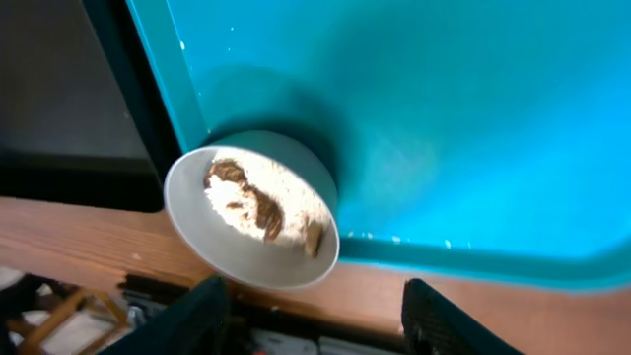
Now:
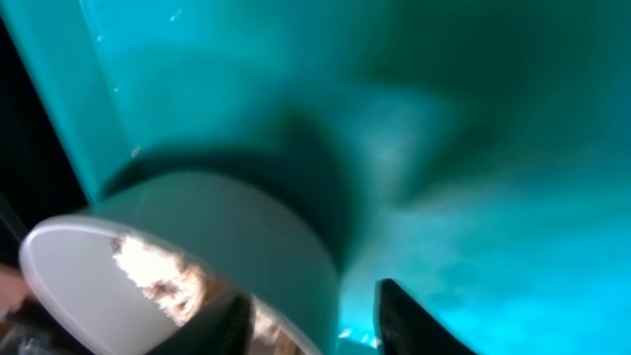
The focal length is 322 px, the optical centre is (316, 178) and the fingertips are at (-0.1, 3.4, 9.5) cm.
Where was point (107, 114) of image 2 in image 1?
[197, 109]
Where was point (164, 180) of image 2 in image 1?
[232, 138]
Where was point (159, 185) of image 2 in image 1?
[230, 138]
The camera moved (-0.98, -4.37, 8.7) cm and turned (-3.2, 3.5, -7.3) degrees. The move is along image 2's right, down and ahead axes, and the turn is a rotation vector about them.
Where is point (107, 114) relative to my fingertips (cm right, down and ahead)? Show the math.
Same point in image 1: (197, 109)
Lens distortion: small
With the camera's turn undone = (197, 109) rotated by (3.2, -3.5, 7.3) degrees = (184, 72)
Shift in x = 184 - 107 = 77 px
Pixels from centre = 184 - 316 = -132 px
Depth = (focal length · move right - pixels from centre · move ahead) / shift = (322 · (-0.98) - (-132) · 8.7) / 77 = (-315.56 - (-1148.4)) / 77 = 832.84 / 77 = 10.8 cm
Right of the camera = (x - centre x) · depth / focal length = (107 - 316) · 10.8 / 322 = -7.0 cm
Down from the camera = (y - centre y) · depth / focal length = (114 - 178) · 10.8 / 322 = -2.1 cm
From the fingertips = (right, down, depth) - fingertips = (-7.0, -2.1, 10.8) - (-0.1, 3.4, 9.5) = (-6.9, -5.5, 1.3) cm
Between the fingers? no
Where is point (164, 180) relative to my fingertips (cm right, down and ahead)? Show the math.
Same point in image 1: (232, 138)
Lens distortion: small
With the camera's turn undone = (232, 138) rotated by (3.2, -3.5, 7.3) degrees = (217, 107)
Shift in y = 107 - 180 = -73 px
Pixels from centre = 107 - 178 = -71 px
Depth = (focal length · move down - pixels from centre · move ahead) / shift = (322 · (-4.37) - (-71) · 8.7) / (-73) = (-1407.14 - (-617.7)) / (-73) = -789.44 / (-73) = 10.8 cm
Right of the camera = (x - centre x) · depth / focal length = (164 - 316) · 10.8 / 322 = -5.1 cm
Down from the camera = (y - centre y) · depth / focal length = (180 - 178) · 10.8 / 322 = 0.1 cm
From the fingertips = (right, down, depth) - fingertips = (-5.1, 0.1, 10.8) - (-0.1, 3.4, 9.5) = (-5.0, -3.3, 1.3) cm
Between the fingers? no
